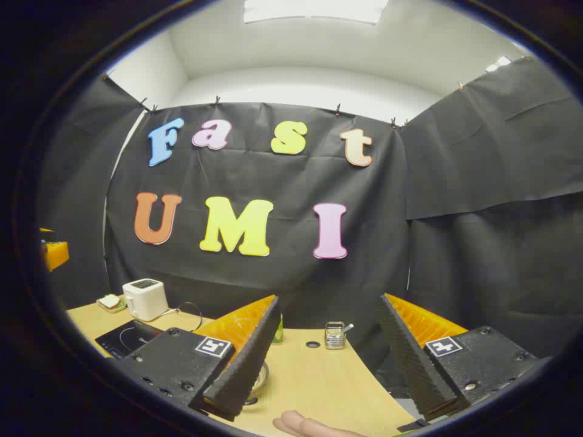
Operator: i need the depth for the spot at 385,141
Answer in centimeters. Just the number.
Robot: 101.8
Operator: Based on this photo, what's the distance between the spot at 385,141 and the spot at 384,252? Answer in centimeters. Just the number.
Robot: 75.4
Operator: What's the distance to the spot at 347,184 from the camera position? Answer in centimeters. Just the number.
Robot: 99.6
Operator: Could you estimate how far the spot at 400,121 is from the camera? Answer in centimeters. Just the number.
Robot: 108.8
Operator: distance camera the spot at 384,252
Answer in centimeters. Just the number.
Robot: 90.5
